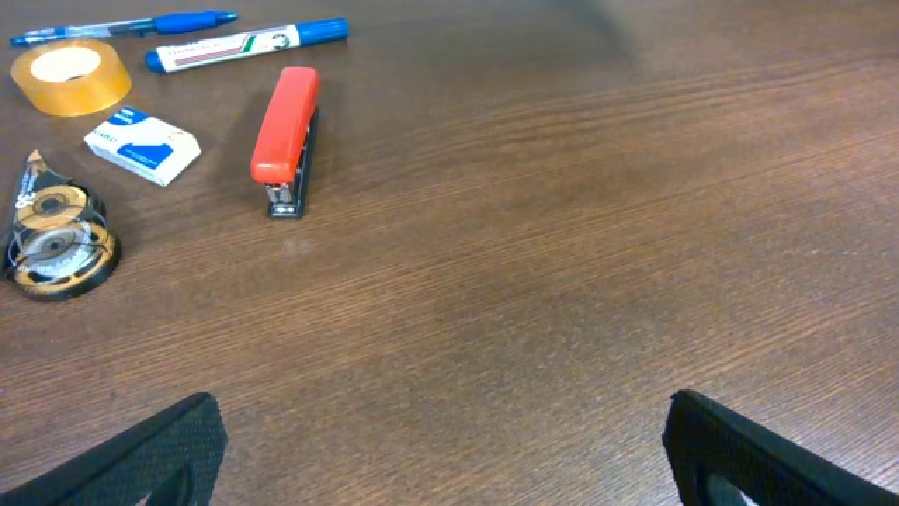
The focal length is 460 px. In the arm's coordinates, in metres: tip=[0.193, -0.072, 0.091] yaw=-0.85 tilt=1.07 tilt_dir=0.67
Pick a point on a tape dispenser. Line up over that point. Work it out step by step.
Tape dispenser: pixel (61, 243)
Where the gripper would land: (423, 489)
Gap right in the image ≈ -0.175 m
Gap up in the image ≈ 0.098 m
Image right, in the arm's axes = (cos(yaw), sin(yaw)) = (cos(-0.85), sin(-0.85)) = (0.660, -0.751)
Image up, in the arm's axes = (-sin(yaw), cos(yaw)) = (0.751, 0.660)
Move = gap right × image right + gap up × image up = -0.175 × (0.660, -0.751) + 0.098 × (0.751, 0.660) = (-0.042, 0.196) m
New position = tip + move = (0.193, -0.072) + (-0.042, 0.196) = (0.151, 0.124) m
Length of the move = √((-0.042)² + 0.196²) = 0.200 m
Lined up before the move (within 0.02 m)? 0.200 ≥ 0.02, so no
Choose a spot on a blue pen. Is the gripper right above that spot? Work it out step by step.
Blue pen: pixel (186, 21)
Where the gripper would land: (423, 489)
Gap right in the image ≈ -0.186 m
Gap up in the image ≈ 0.300 m
Image right, in the arm's axes = (cos(yaw), sin(yaw)) = (cos(-0.85), sin(-0.85)) = (0.660, -0.751)
Image up, in the arm's axes = (-sin(yaw), cos(yaw)) = (0.751, 0.660)
Move = gap right × image right + gap up × image up = -0.186 × (0.660, -0.751) + 0.300 × (0.751, 0.660) = (0.103, 0.338) m
New position = tip + move = (0.193, -0.072) + (0.103, 0.338) = (0.296, 0.266) m
Length of the move = √(0.103² + 0.338²) = 0.353 m
Lined up (within 0.02 m)? 0.353 ≥ 0.02, so no
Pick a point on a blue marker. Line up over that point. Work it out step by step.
Blue marker: pixel (170, 58)
Where the gripper would land: (423, 489)
Gap right in the image ≈ -0.178 m
Gap up in the image ≈ 0.250 m
Image right, in the arm's axes = (cos(yaw), sin(yaw)) = (cos(-0.85), sin(-0.85)) = (0.660, -0.751)
Image up, in the arm's axes = (-sin(yaw), cos(yaw)) = (0.751, 0.660)
Move = gap right × image right + gap up × image up = -0.178 × (0.660, -0.751) + 0.250 × (0.751, 0.660) = (0.070, 0.299) m
New position = tip + move = (0.193, -0.072) + (0.070, 0.299) = (0.263, 0.227) m
Length of the move = √(0.070² + 0.299²) = 0.307 m
Lined up before the move (within 0.02 m)? 0.307 ≥ 0.02, so no
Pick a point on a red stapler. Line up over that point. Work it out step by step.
Red stapler: pixel (283, 153)
Where the gripper would land: (423, 489)
Gap right in the image ≈ -0.076 m
Gap up in the image ≈ 0.140 m
Image right, in the arm's axes = (cos(yaw), sin(yaw)) = (cos(-0.85), sin(-0.85)) = (0.660, -0.751)
Image up, in the arm's axes = (-sin(yaw), cos(yaw)) = (0.751, 0.660)
Move = gap right × image right + gap up × image up = -0.076 × (0.660, -0.751) + 0.140 × (0.751, 0.660) = (0.055, 0.149) m
New position = tip + move = (0.193, -0.072) + (0.055, 0.149) = (0.248, 0.077) m
Length of the move = √(0.055² + 0.149²) = 0.159 m
Lined up before the move (within 0.02 m)? 0.159 ≥ 0.02, so no
